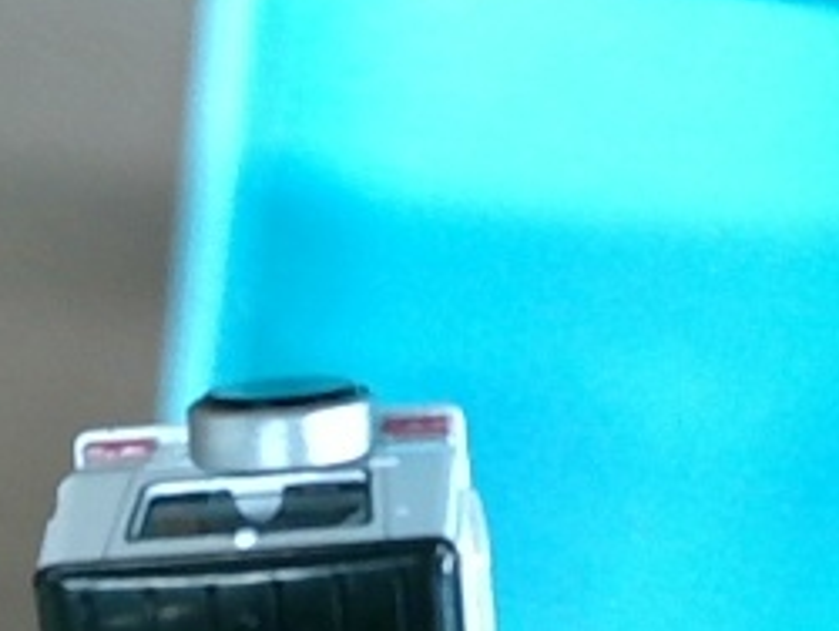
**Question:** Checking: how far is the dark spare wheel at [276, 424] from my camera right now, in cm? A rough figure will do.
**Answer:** about 15 cm

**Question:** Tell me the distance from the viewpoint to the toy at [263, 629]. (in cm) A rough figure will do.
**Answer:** about 13 cm

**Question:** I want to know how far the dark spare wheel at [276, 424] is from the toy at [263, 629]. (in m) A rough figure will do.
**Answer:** about 0.03 m

